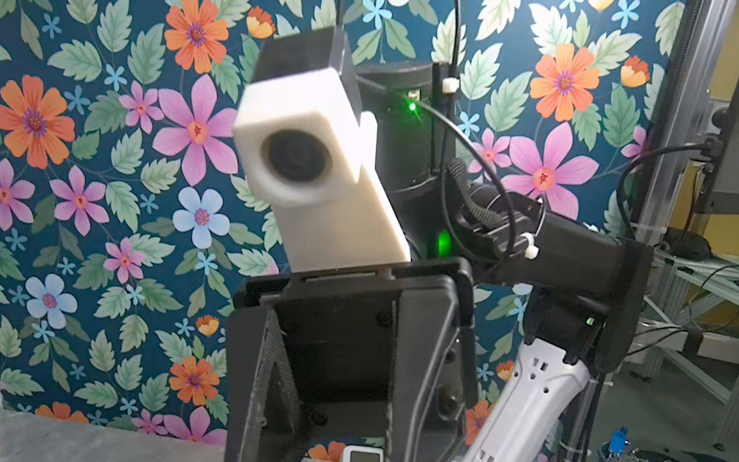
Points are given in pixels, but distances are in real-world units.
the spot at (x=708, y=197) → the spot at (x=175, y=128) length	68.0 cm
farthest of the spot at (x=277, y=298) and the spot at (x=708, y=197)	the spot at (x=708, y=197)
the spot at (x=16, y=9) camera range	68.3 cm
the spot at (x=175, y=128) observed depth	70.4 cm
depth at the spot at (x=35, y=459)	62.6 cm
